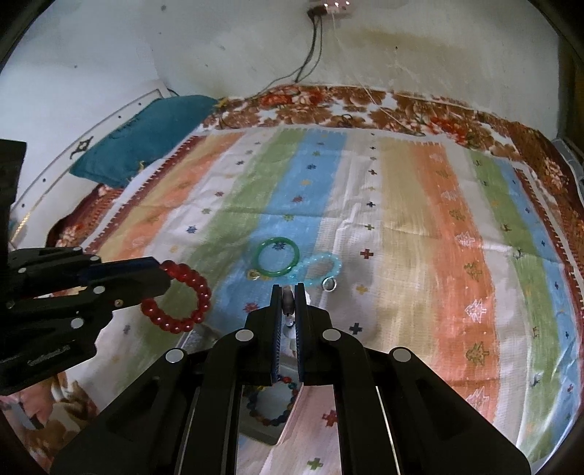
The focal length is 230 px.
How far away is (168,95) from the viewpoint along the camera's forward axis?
0.945 metres

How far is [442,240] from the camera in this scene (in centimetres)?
31.9

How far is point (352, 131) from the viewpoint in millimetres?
614

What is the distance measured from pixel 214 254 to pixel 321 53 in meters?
0.863

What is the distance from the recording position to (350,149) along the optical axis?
53.5 cm

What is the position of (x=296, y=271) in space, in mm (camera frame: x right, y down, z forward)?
(7, 48, 327)

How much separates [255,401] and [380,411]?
224mm

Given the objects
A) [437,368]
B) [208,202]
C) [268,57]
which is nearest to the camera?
[437,368]

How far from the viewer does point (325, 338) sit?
0.077 m

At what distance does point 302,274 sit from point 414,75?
880mm

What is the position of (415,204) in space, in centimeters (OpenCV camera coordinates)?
(23.6, -6.6, 38.0)

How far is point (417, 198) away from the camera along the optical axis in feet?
1.281

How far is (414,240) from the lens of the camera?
1.068ft

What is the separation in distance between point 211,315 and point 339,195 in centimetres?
31.1

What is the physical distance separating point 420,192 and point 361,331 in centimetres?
31.4

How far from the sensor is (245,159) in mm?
569

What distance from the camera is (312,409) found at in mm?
193

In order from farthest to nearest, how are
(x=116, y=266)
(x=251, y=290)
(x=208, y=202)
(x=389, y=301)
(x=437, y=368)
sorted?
(x=208, y=202) > (x=251, y=290) > (x=389, y=301) > (x=437, y=368) > (x=116, y=266)

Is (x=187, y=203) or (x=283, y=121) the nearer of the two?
(x=187, y=203)

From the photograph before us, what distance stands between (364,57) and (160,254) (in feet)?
3.089

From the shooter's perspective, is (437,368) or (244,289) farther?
(244,289)

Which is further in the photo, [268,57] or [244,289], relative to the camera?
[268,57]

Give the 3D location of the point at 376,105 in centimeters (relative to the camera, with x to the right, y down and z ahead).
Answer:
(31.3, -48.9, 68.0)
